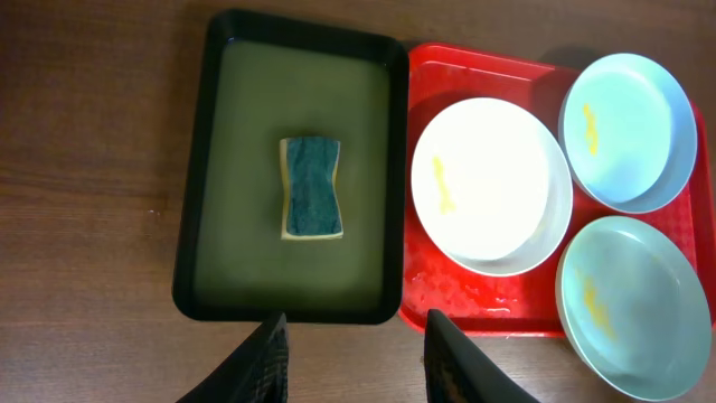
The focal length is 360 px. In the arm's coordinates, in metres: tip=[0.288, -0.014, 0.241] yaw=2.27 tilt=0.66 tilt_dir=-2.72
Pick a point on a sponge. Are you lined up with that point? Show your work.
Sponge: pixel (311, 223)
Going straight down, the gripper lands at: (300, 284)
Gap right in the picture: about 0.006 m
Gap up in the picture: about 0.054 m
Picture right, in the arm's axes = (cos(yaw), sin(yaw)) = (cos(2.27), sin(2.27)) = (-0.644, 0.765)
Picture up, in the arm's axes = (-sin(yaw), cos(yaw)) = (-0.765, -0.644)
Move = gap right * picture right + gap up * picture up = 0.006 * (-0.644, 0.765) + 0.054 * (-0.765, -0.644) = (-0.045, -0.030) m
Goal = tip + move = (0.288, -0.014) + (-0.045, -0.030) = (0.243, -0.044) m
Distance to move = sqrt((-0.045)^2 + (-0.030)^2) = 0.054 m
Lined up (within 0.02 m)? 0.054 >= 0.02, so no
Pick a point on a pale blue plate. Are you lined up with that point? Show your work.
Pale blue plate: pixel (632, 307)
Going straight down, the gripper lands at: (300, 284)
Gap right in the picture: about 0.372 m
Gap up in the picture: about -0.025 m
Picture right, in the arm's axes = (cos(yaw), sin(yaw)) = (cos(2.27), sin(2.27)) = (-0.644, 0.765)
Picture up, in the arm's axes = (-sin(yaw), cos(yaw)) = (-0.765, -0.644)
Move = gap right * picture right + gap up * picture up = 0.372 * (-0.644, 0.765) + (-0.025) * (-0.765, -0.644) = (-0.220, 0.301) m
Goal = tip + move = (0.288, -0.014) + (-0.220, 0.301) = (0.068, 0.287) m
Distance to move = sqrt((-0.220)^2 + 0.301^2) = 0.373 m
Lined up (within 0.02 m)? 0.373 >= 0.02, so no
